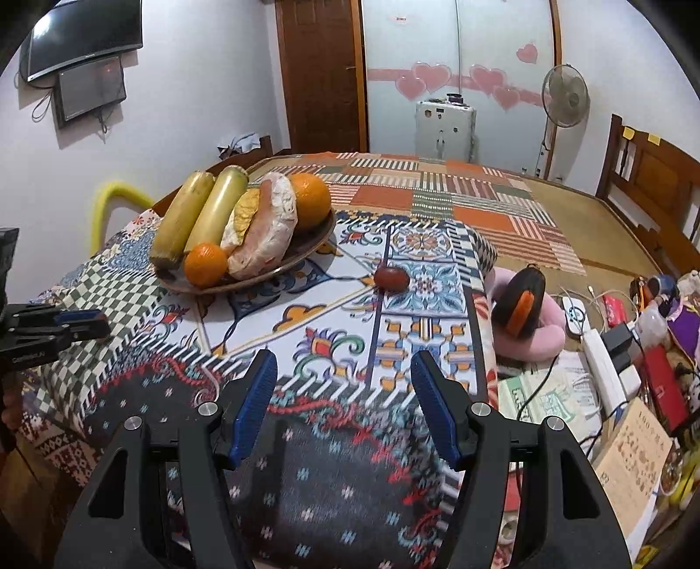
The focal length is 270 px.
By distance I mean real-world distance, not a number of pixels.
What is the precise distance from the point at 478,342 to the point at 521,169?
2.16 m

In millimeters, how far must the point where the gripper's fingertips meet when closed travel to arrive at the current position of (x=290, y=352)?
56

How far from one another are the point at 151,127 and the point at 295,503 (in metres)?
1.76

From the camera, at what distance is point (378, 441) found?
0.12 metres

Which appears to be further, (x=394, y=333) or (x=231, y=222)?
(x=231, y=222)

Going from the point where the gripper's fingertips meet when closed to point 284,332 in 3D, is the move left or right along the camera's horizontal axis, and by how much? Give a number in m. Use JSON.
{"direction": "left", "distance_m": 0.041}

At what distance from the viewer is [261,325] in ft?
0.62

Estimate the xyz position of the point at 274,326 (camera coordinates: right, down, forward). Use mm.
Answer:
(-48, 26, 190)

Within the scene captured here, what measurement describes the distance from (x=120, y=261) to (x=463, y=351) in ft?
1.44

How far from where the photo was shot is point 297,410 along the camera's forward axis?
0.462 ft

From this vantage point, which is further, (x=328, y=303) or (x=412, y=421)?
(x=328, y=303)

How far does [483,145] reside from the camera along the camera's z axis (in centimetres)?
160.6

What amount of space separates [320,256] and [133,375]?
19.7 cm

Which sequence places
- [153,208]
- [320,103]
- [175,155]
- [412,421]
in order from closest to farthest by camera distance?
[412,421], [153,208], [175,155], [320,103]

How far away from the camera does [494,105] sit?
137.3cm

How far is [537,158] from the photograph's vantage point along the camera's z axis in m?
1.49

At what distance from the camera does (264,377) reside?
0.302 ft

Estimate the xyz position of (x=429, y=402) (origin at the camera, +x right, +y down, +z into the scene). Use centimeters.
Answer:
(3.1, 3.9, 8.5)

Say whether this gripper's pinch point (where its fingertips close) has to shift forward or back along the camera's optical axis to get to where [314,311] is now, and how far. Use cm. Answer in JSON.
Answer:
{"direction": "forward", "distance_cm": 7.1}

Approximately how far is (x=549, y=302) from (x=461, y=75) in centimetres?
187.2

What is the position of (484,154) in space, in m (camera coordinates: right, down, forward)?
(1.075, -1.022, 1.648)

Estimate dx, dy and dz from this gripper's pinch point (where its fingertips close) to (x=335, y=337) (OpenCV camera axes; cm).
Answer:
(-0.5, -0.5, 5.1)

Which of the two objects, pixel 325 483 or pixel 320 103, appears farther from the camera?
pixel 320 103

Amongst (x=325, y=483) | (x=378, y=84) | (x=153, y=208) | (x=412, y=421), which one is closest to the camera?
(x=325, y=483)

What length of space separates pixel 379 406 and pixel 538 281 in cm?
34.1

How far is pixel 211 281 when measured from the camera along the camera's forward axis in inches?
7.37

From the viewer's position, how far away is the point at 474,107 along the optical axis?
56.79 inches
